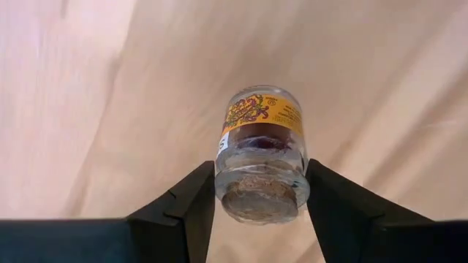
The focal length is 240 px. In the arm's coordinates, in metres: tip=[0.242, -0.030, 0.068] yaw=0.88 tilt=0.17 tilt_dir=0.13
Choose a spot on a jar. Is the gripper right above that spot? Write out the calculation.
Jar: at (260, 182)
Where the gripper would land: (257, 175)
Offset right in the image ~ -0.004 m
Offset up in the image ~ 0.015 m (as if seen from straight overhead; perspective puts the point's pixel below the landing spot)
Image right, in the arm's axes = (cos(yaw), sin(yaw)) = (cos(0.88), sin(0.88)) = (0.637, 0.771)
Image up, in the arm's axes = (-sin(yaw), cos(yaw)) = (-0.771, 0.637)
Move = offset right * image right + offset up * image up = -0.004 * (0.637, 0.771) + 0.015 * (-0.771, 0.637) = (-0.014, 0.006) m
New position = tip + move = (0.242, -0.030) + (-0.014, 0.006) = (0.228, -0.024) m
Length of the move = sqrt((-0.014)**2 + 0.006**2) = 0.015 m
Lined up (within 0.02 m)? 0.015 < 0.02, so yes
